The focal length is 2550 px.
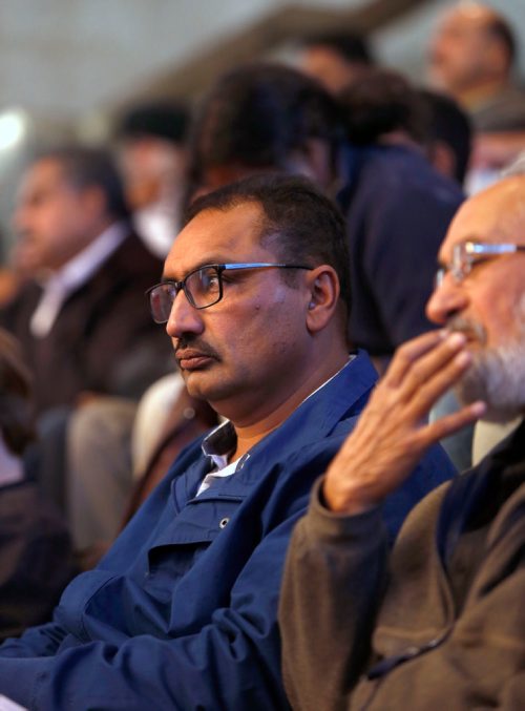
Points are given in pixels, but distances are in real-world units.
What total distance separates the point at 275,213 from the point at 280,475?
73 cm

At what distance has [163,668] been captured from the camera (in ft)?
12.2

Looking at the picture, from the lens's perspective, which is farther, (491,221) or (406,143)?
(406,143)

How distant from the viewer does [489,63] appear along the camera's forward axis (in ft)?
33.3

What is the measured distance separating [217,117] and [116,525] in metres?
1.48

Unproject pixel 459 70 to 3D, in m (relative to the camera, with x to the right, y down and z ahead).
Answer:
(0.79, -1.15, 10.27)

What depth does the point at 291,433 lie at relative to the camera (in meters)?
4.19

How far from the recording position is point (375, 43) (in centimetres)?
1333

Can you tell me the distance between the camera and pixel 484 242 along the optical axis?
149 inches

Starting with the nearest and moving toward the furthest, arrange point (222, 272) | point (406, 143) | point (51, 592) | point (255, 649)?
1. point (255, 649)
2. point (222, 272)
3. point (51, 592)
4. point (406, 143)

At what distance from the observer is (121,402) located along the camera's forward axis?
829 cm

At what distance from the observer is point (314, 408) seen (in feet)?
13.8

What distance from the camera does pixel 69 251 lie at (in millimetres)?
9641

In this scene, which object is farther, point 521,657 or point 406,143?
point 406,143

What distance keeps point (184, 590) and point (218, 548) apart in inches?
3.6

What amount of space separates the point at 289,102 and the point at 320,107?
114mm

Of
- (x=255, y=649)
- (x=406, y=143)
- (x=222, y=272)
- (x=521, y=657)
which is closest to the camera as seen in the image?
(x=521, y=657)

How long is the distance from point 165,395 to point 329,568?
166 inches

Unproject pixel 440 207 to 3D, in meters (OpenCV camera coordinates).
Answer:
(0.44, -0.36, 6.26)

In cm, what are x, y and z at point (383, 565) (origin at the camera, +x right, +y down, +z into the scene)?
(16, 28, 339)

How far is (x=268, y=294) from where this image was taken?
4379mm

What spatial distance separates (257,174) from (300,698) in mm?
1545

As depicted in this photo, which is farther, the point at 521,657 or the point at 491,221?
the point at 491,221
